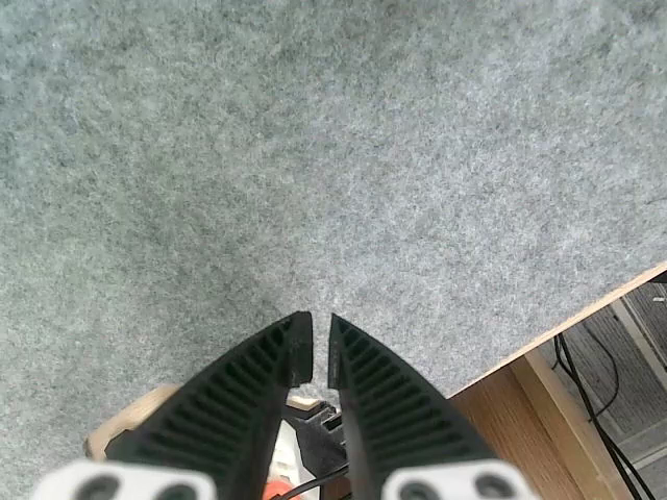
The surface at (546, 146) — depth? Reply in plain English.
Depth: 19.8 cm.

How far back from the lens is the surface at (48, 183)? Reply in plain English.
Roughly 20.2 cm from the viewpoint.

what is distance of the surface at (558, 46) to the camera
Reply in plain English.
It's about 18.3 cm away.

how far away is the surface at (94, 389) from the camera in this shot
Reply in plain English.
The surface at (94, 389) sits about 24.1 cm away.

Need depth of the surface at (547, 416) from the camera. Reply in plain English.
Looks like 34.7 cm.

